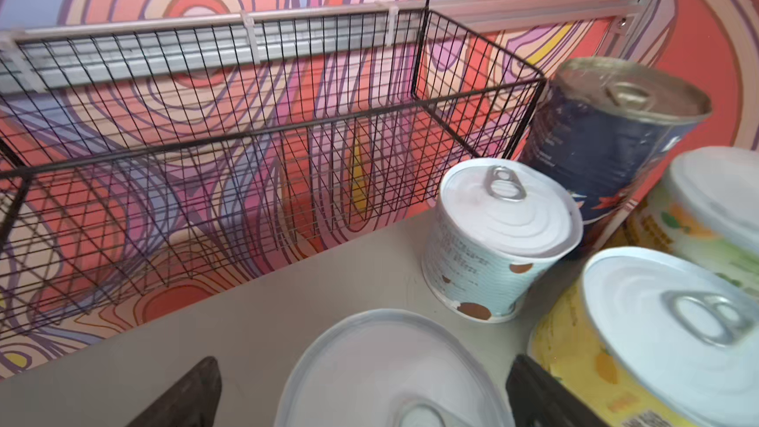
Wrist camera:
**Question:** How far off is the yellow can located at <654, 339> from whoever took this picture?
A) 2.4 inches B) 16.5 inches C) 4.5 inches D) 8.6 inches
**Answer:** C) 4.5 inches

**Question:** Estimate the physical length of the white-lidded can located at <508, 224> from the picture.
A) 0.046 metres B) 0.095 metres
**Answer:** B) 0.095 metres

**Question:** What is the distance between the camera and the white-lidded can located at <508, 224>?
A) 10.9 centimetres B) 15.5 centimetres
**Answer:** B) 15.5 centimetres

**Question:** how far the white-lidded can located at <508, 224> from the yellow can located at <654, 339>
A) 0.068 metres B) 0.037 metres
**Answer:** A) 0.068 metres

